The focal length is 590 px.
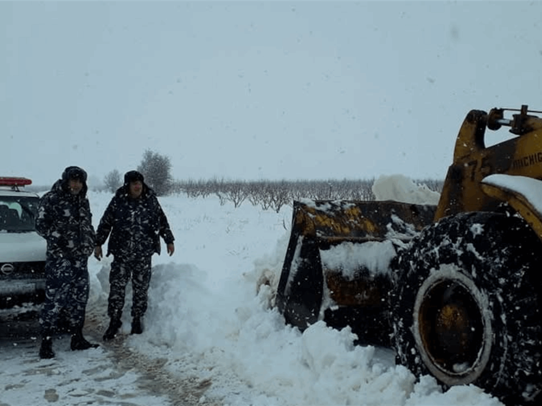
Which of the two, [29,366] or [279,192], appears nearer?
[29,366]

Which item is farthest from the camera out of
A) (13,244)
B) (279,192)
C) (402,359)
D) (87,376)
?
(279,192)

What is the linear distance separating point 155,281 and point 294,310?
2.32 meters

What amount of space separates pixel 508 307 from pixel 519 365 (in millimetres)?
274

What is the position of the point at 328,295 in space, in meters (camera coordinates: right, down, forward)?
(0.45, 0.73, 4.67)

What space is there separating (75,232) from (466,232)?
3731mm

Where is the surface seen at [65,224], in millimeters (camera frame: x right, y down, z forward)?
(-1923, 199, 5506)

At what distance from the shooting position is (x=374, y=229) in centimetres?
529

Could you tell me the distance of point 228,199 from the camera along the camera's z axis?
3285cm

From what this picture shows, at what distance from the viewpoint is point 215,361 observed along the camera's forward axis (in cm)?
496

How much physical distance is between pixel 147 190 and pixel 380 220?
253 centimetres

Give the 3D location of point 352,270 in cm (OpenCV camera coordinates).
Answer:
(65, 54, 472)

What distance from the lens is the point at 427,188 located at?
6869 millimetres

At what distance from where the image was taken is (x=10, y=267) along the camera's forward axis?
5.56 metres

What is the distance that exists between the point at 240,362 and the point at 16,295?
2.33 metres

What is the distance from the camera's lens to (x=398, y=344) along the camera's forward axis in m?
3.67

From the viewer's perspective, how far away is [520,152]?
11.8 ft

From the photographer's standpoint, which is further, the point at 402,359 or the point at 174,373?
the point at 174,373

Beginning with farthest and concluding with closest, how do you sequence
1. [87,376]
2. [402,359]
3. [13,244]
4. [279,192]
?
[279,192], [13,244], [87,376], [402,359]

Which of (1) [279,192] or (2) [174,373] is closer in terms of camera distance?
(2) [174,373]

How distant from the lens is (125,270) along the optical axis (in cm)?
607

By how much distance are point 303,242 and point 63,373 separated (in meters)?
2.25

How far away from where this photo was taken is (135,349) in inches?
219
